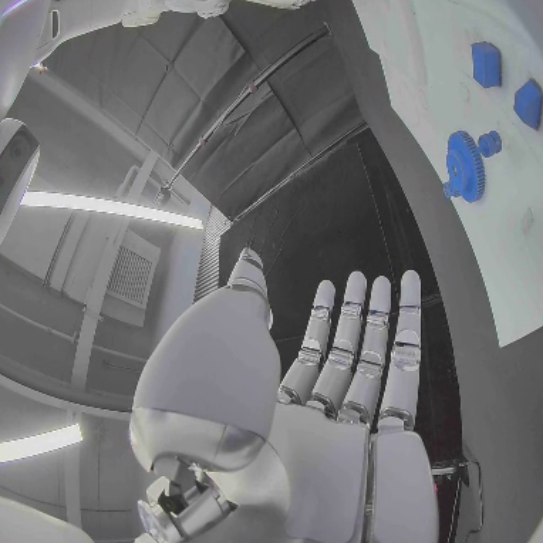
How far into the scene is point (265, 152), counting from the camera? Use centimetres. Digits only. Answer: 116.5
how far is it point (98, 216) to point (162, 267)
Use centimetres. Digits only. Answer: 86.2
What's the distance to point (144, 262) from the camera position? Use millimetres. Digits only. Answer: 1761
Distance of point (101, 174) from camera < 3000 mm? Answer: yes
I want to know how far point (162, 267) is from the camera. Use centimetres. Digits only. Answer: 195.7
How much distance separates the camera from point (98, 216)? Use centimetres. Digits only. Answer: 154.1
